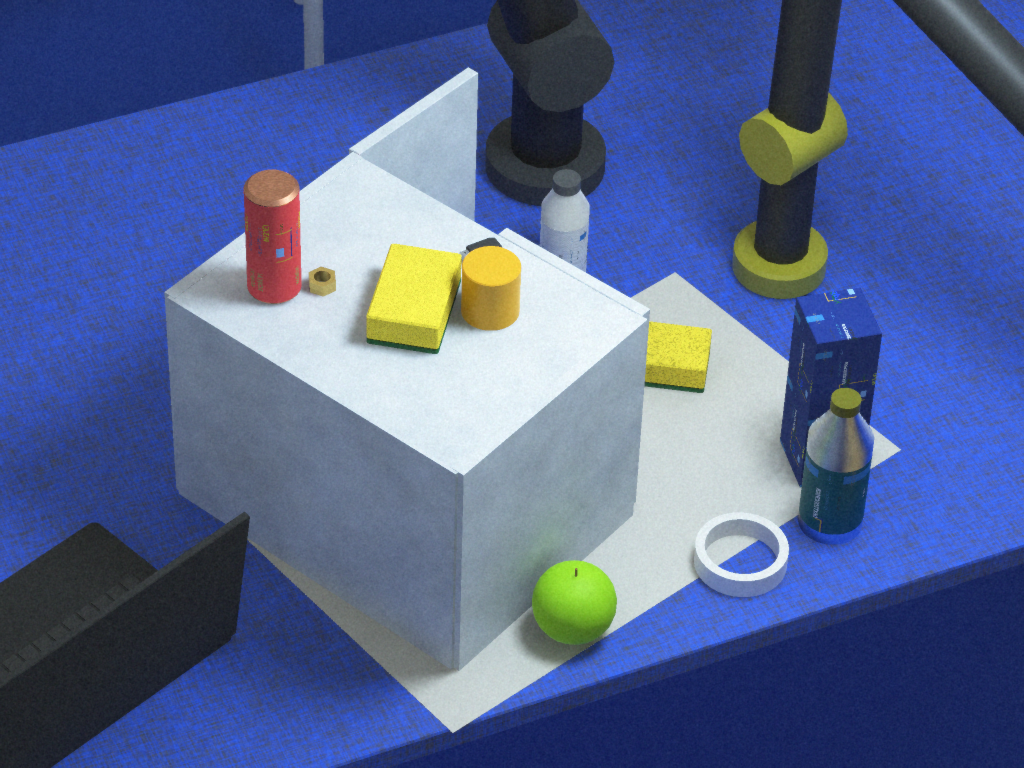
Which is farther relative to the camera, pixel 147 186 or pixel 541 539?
pixel 147 186

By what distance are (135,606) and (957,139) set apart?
126.9 centimetres

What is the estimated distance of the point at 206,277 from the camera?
3.389 m

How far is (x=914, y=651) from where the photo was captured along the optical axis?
14.659 feet

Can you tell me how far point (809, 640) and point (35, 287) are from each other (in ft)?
4.021

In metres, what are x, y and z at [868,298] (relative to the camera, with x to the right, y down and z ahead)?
(0.392, -0.094, 3.800)

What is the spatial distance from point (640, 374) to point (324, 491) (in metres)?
0.332

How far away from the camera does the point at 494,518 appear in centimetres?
330.0

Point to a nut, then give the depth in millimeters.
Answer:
(322, 276), 3386 millimeters

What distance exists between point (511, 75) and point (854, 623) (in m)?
0.921

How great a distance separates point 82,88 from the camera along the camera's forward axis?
5.234 metres

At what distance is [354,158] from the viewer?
352.1 cm

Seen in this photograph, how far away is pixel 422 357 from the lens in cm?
331.6

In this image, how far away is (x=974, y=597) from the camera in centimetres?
453.8

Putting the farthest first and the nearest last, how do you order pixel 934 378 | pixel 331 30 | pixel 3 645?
pixel 331 30 → pixel 934 378 → pixel 3 645

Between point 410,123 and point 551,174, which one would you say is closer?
point 410,123

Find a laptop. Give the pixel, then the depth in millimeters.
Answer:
(109,641), 3216 millimeters

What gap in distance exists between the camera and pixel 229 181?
3912mm

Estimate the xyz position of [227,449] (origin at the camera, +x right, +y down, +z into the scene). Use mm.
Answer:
(-284, 65, 3449)
